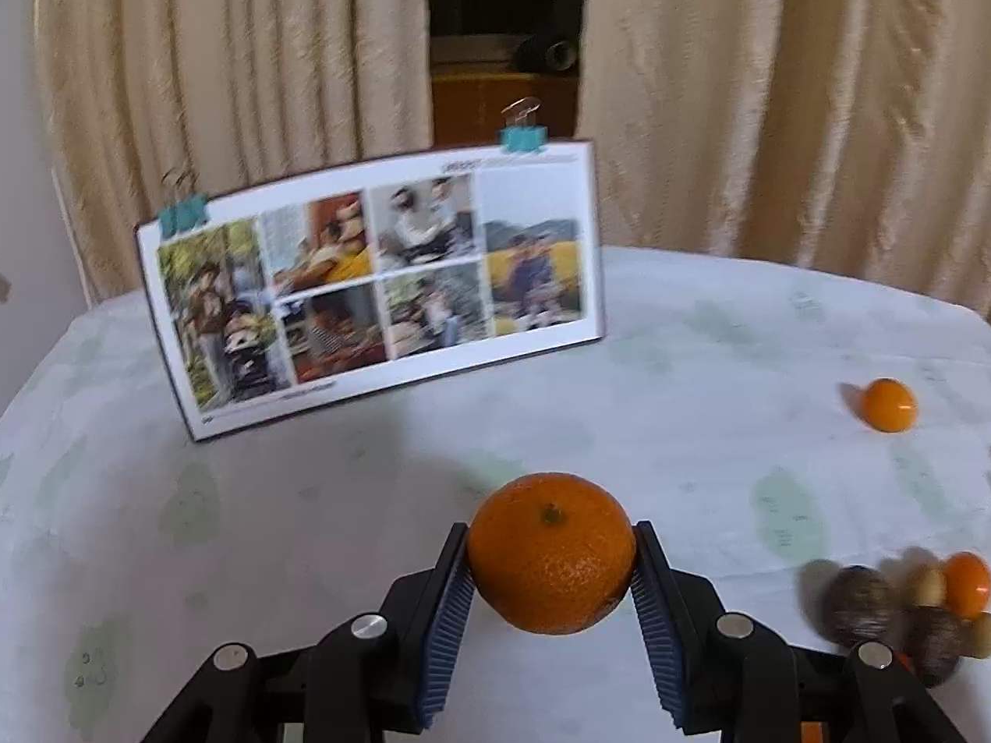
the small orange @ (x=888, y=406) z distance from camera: 28cm
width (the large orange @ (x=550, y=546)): 4cm
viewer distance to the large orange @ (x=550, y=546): 10cm
